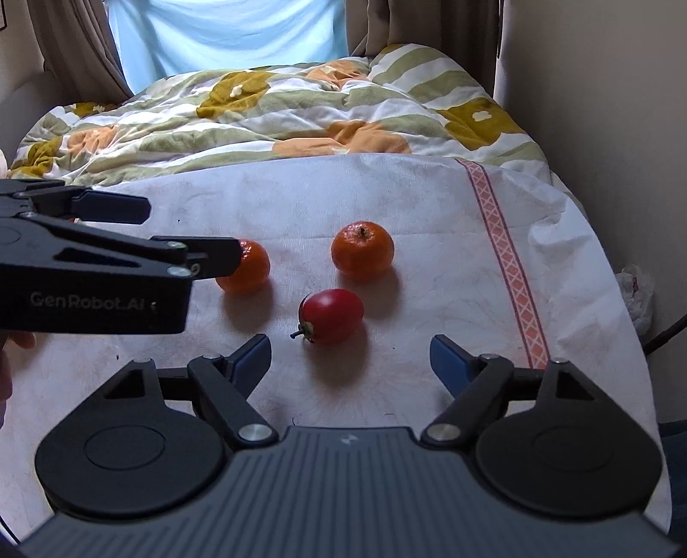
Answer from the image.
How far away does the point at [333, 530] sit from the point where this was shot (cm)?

3.4 cm, roughly.

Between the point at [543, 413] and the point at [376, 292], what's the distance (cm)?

Looks like 15.0 cm.

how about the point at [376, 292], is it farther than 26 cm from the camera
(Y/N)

N

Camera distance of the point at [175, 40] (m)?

Its depth is about 1.094 m.

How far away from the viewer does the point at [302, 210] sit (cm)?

Estimated at 25.7 cm.

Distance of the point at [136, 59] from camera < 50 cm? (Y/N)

N

